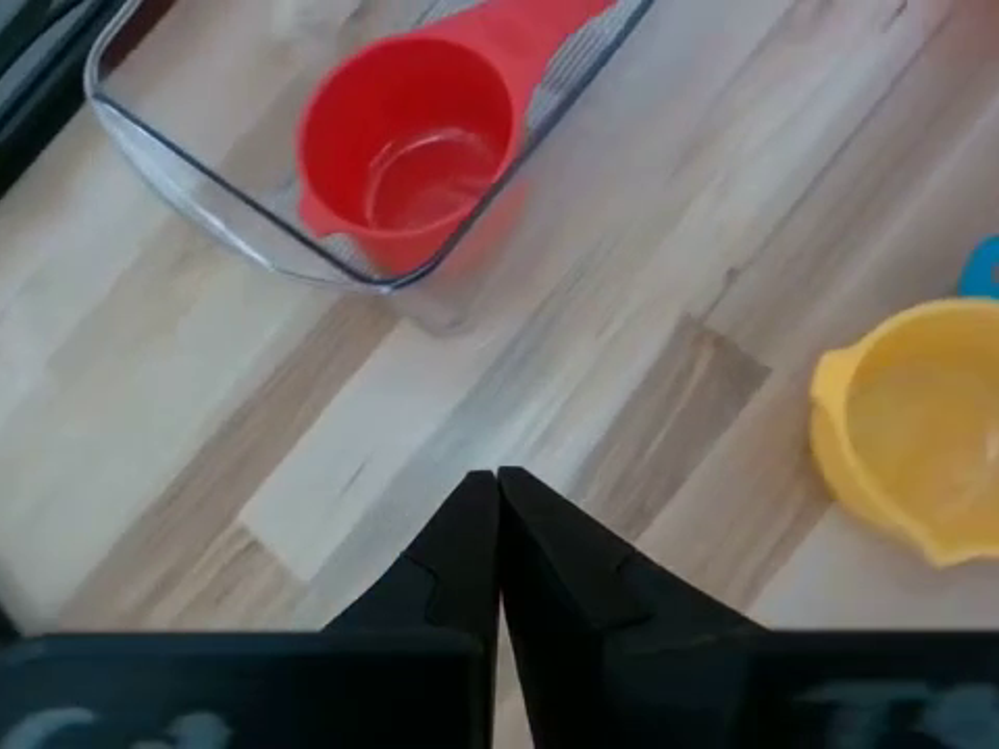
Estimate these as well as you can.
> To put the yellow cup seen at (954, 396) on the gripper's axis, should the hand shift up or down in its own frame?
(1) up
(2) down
(2) down
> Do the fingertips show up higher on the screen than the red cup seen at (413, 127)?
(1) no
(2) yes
(1) no
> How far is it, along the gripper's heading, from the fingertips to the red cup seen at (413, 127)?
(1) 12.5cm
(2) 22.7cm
(2) 22.7cm
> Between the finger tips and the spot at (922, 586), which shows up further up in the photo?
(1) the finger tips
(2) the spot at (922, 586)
(1) the finger tips
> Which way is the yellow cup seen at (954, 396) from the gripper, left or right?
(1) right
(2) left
(1) right
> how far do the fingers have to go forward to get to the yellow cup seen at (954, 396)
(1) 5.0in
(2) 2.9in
(1) 5.0in
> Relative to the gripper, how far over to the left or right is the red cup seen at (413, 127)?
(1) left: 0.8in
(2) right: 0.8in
(1) left: 0.8in
